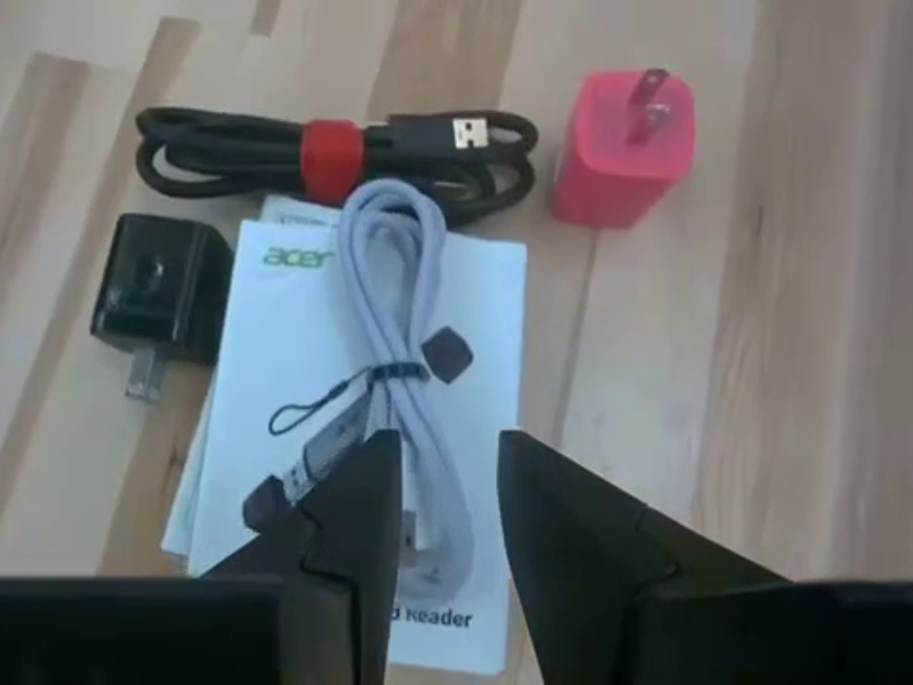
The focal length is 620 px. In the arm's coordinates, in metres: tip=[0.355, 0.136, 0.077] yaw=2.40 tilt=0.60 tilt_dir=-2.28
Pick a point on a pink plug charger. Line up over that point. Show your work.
Pink plug charger: pixel (622, 147)
Where the gripper would land: (439, 465)
Error right in the picture: about 0.055 m
Error up in the picture: about 0.092 m
Picture right, in the arm's axes = (cos(yaw), sin(yaw)) = (cos(2.40), sin(2.40)) = (-0.737, 0.675)
Picture up, in the arm's axes = (-sin(yaw), cos(yaw)) = (-0.675, -0.737)
Move = error right * picture right + error up * picture up = 0.055 * (-0.737, 0.675) + 0.092 * (-0.675, -0.737) = (-0.103, -0.031) m
New position = tip + move = (0.355, 0.136) + (-0.103, -0.031) = (0.252, 0.105) m
Distance to move = sqrt((-0.103)^2 + (-0.031)^2) = 0.108 m
Already lined up (within 0.02 m)? 0.108 >= 0.02, so no
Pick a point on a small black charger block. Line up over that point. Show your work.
Small black charger block: pixel (158, 282)
Where the gripper would land: (439, 465)
Error right in the picture: about -0.081 m
Error up in the picture: about 0.052 m
Picture right, in the arm's axes = (cos(yaw), sin(yaw)) = (cos(2.40), sin(2.40)) = (-0.737, 0.675)
Picture up, in the arm's axes = (-sin(yaw), cos(yaw)) = (-0.675, -0.737)
Move = error right * picture right + error up * picture up = -0.081 * (-0.737, 0.675) + 0.052 * (-0.675, -0.737) = (0.025, -0.093) m
New position = tip + move = (0.355, 0.136) + (0.025, -0.093) = (0.380, 0.043) m
Distance to move = sqrt(0.025^2 + (-0.093)^2) = 0.096 m
Already lined up (within 0.02 m)? 0.096 >= 0.02, so no
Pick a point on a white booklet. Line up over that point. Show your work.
White booklet: pixel (354, 381)
Where the gripper would land: (439, 465)
Error right in the picture: about -0.022 m
Error up in the picture: about 0.023 m
Picture right, in the arm's axes = (cos(yaw), sin(yaw)) = (cos(2.40), sin(2.40)) = (-0.737, 0.675)
Picture up, in the arm's axes = (-sin(yaw), cos(yaw)) = (-0.675, -0.737)
Move = error right * picture right + error up * picture up = -0.022 * (-0.737, 0.675) + 0.023 * (-0.675, -0.737) = (0.001, -0.032) m
New position = tip + move = (0.355, 0.136) + (0.001, -0.032) = (0.356, 0.104) m
Distance to move = sqrt(0.001^2 + (-0.032)^2) = 0.032 m
Already lined up (within 0.02 m)? 0.032 >= 0.02, so no
